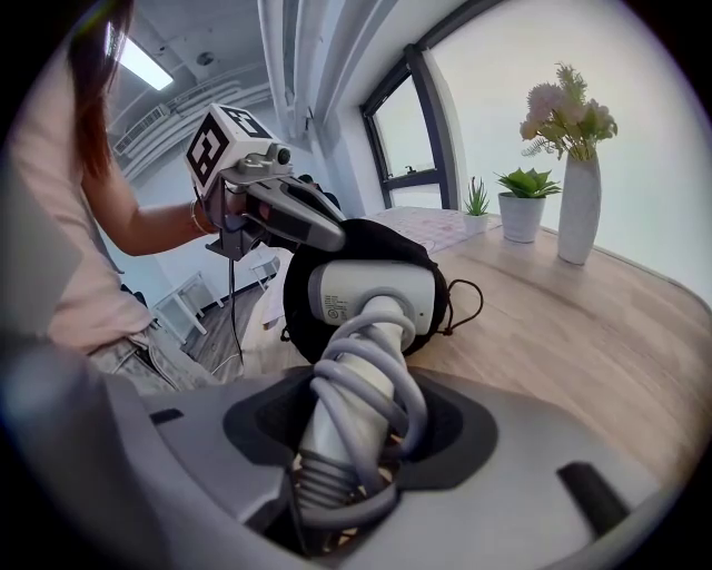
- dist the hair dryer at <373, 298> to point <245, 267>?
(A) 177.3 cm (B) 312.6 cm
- (B)
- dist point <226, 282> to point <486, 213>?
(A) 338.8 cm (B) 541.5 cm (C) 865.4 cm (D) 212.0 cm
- (A)
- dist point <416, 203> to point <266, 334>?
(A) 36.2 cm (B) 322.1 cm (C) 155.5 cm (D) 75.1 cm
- (C)
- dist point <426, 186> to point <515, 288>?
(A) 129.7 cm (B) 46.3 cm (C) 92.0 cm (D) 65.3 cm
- (A)
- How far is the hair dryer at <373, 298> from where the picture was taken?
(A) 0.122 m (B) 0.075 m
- (A)
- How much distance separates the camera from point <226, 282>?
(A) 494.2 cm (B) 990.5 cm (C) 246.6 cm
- (C)
